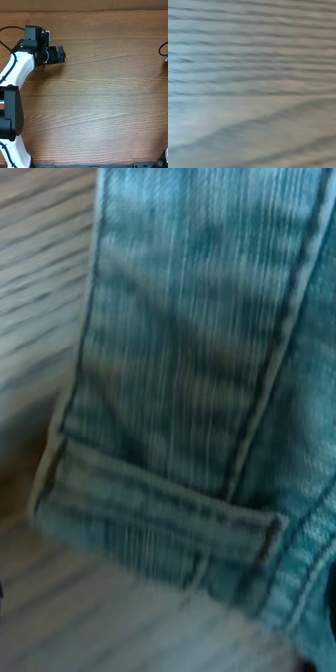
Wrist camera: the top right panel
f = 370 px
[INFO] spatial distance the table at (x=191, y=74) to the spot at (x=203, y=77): 0.6 centimetres
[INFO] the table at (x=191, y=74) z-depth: 15.9 centimetres
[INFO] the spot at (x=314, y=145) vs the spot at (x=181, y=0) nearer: the spot at (x=181, y=0)
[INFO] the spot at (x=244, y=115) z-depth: 16.9 centimetres
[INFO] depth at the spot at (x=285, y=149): 17.8 centimetres
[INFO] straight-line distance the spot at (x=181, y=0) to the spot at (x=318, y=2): 7.1 centimetres
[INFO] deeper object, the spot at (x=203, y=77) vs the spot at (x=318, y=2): the spot at (x=318, y=2)
